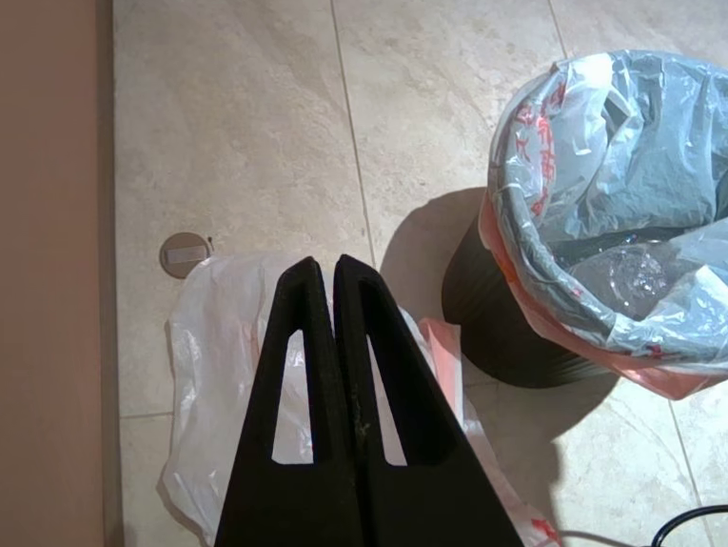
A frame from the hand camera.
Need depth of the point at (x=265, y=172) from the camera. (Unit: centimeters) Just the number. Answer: 78.6
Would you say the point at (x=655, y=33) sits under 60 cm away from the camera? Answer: No.
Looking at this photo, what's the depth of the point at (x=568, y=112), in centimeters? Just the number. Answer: 51.6
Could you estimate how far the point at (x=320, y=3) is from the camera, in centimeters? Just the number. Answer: 92.6
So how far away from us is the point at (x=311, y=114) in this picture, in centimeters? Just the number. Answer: 83.7
